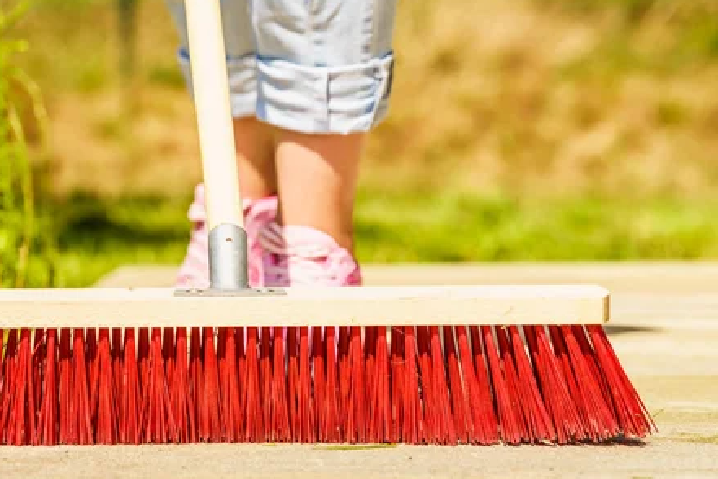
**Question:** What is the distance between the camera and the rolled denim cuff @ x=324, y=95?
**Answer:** 2291 millimeters

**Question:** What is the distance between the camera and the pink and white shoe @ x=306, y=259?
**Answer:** 2302 millimeters

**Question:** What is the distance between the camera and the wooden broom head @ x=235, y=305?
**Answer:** 2013 millimeters

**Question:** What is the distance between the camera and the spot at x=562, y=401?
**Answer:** 1986 millimeters

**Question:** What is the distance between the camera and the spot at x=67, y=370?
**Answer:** 2025 millimeters

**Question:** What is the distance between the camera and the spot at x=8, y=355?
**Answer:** 2027 millimeters

